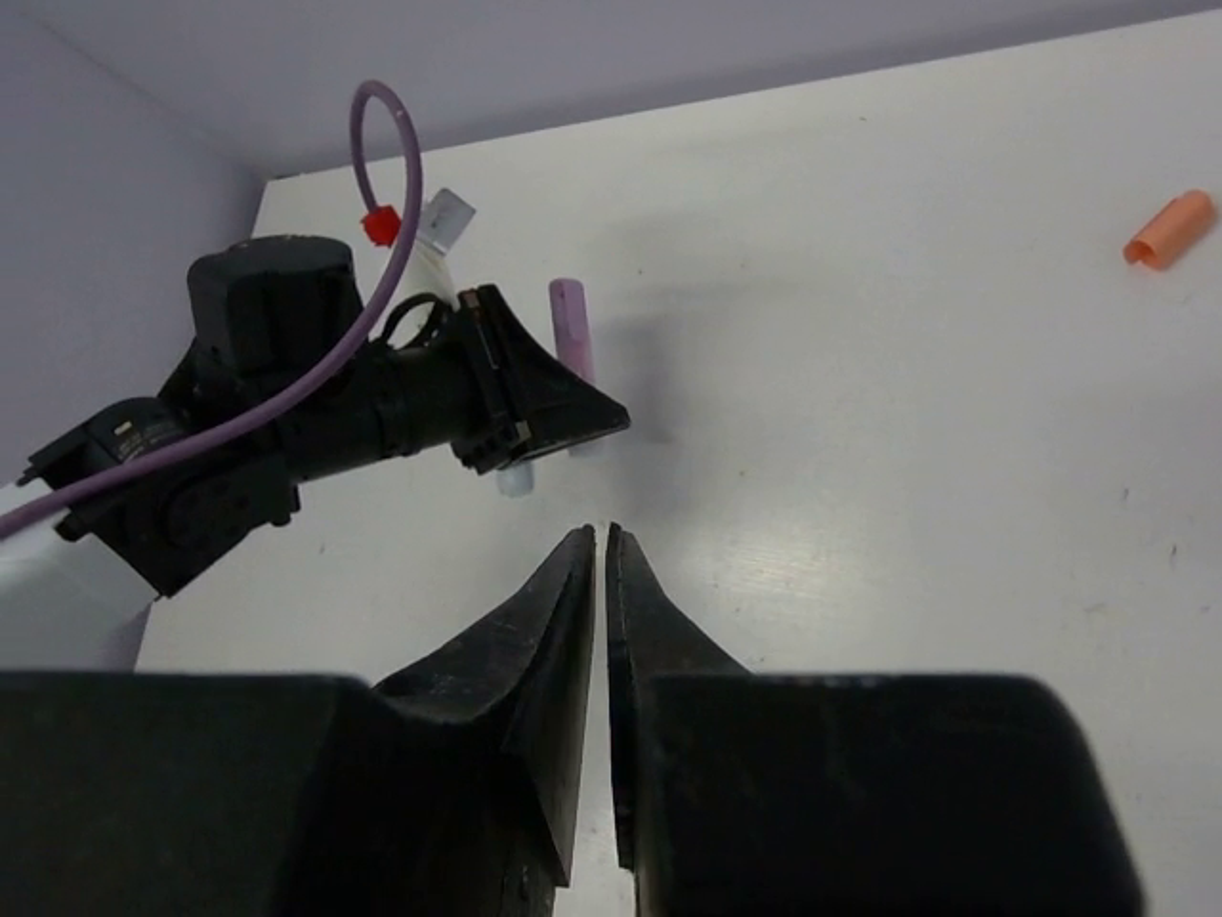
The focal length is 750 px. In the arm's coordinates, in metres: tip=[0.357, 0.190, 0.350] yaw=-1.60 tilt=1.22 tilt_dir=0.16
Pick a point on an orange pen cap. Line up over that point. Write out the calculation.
Orange pen cap: pixel (1190, 214)
Where the gripper would land: (885, 642)
Offset right in the image ≈ 0.183 m
Offset up in the image ≈ 0.219 m
Image right, in the arm's axes = (cos(yaw), sin(yaw)) = (cos(-1.60), sin(-1.60)) = (-0.029, -1.000)
Image up, in the arm's axes = (-sin(yaw), cos(yaw)) = (1.000, -0.029)
Move = offset right × image right + offset up × image up = 0.183 × (-0.029, -1.000) + 0.219 × (1.000, -0.029) = (0.214, -0.189) m
Goal = tip + move = (0.357, 0.190) + (0.214, -0.189) = (0.571, 0.001) m
Length of the move = √(0.214² + (-0.189)²) = 0.286 m
Lined up already (within 0.02 m)? 0.286 ≥ 0.02, so no
